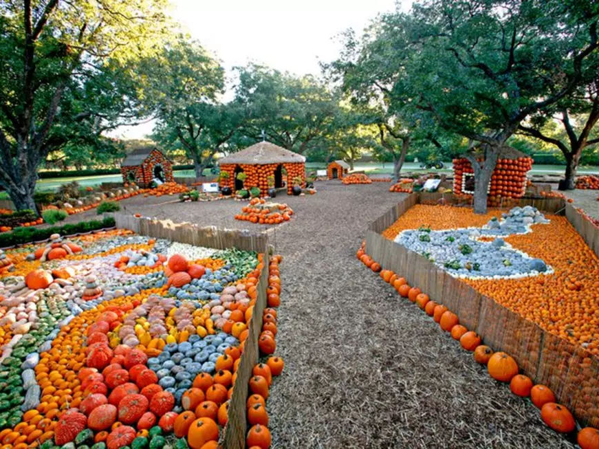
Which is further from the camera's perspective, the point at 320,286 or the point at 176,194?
the point at 176,194

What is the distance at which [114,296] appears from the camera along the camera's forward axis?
6450mm

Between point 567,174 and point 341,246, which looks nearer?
point 341,246

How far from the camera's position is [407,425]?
3495 millimetres

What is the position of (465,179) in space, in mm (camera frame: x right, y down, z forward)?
(9571, -2619, 17648)

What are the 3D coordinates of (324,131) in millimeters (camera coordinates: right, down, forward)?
(3018, -10919, 36264)

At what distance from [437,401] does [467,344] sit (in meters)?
1.32

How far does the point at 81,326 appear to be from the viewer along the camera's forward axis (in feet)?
17.5

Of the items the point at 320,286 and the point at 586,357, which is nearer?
the point at 586,357

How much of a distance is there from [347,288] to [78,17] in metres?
16.2

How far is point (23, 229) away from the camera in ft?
37.7

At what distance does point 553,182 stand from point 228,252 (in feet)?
91.4

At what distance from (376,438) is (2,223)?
1726cm

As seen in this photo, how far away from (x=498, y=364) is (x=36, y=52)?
1875cm

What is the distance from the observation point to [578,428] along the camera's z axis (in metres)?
3.31

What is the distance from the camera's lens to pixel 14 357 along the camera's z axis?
14.8 feet

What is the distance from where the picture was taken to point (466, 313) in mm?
5008

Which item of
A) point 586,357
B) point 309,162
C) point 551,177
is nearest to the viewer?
point 586,357

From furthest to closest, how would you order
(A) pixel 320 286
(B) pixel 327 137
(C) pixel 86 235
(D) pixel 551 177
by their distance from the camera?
(B) pixel 327 137 → (D) pixel 551 177 → (C) pixel 86 235 → (A) pixel 320 286

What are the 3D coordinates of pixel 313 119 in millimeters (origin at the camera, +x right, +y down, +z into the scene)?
(1609, -11468, 33851)

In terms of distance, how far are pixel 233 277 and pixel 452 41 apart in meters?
13.0

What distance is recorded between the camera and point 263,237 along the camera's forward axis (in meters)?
8.43

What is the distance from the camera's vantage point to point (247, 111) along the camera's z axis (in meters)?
30.0
